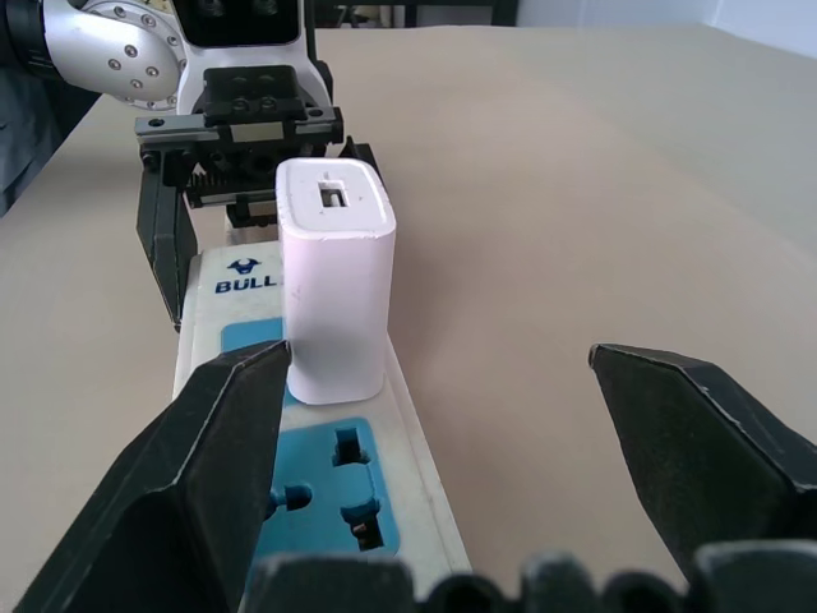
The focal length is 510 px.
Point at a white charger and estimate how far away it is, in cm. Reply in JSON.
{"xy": [336, 216], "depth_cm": 11.3}
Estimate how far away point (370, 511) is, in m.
0.113
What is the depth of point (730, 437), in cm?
6.5
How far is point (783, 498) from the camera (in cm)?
5.9
